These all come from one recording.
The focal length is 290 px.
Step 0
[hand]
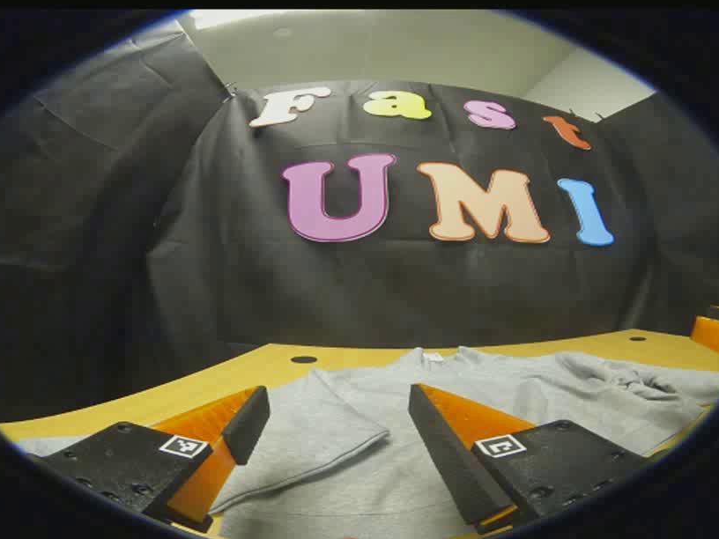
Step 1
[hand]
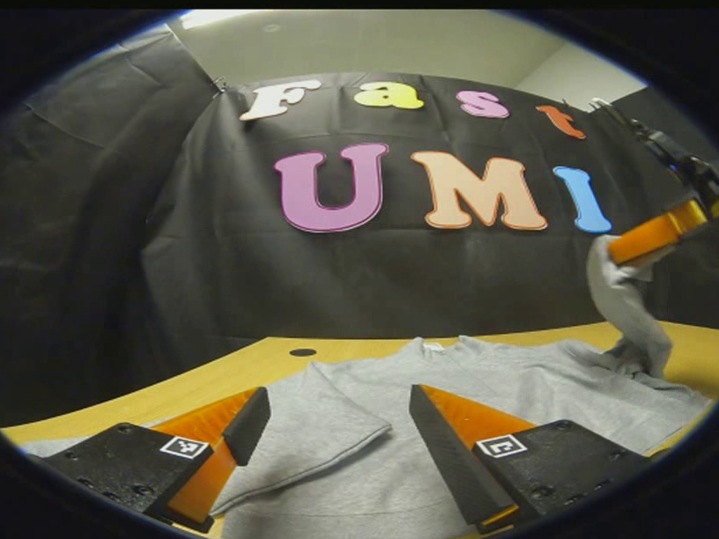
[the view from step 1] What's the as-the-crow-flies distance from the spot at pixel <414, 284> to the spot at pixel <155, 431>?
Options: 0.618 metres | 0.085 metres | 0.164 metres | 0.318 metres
0.618 metres
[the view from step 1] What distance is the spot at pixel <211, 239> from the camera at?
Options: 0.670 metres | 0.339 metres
0.670 metres
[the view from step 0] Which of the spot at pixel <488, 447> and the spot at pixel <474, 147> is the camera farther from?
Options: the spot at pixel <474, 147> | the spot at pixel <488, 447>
the spot at pixel <474, 147>
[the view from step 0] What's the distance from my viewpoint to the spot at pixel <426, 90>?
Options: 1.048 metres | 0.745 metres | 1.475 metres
0.745 metres
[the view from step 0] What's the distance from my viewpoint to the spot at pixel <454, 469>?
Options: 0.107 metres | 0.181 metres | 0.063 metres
0.063 metres
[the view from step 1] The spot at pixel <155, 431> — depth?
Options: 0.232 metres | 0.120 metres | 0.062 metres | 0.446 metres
0.062 metres
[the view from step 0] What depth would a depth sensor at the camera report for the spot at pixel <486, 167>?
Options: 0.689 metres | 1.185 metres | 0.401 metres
0.689 metres
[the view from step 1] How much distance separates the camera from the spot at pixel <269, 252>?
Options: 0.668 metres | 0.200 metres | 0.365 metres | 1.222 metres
0.668 metres
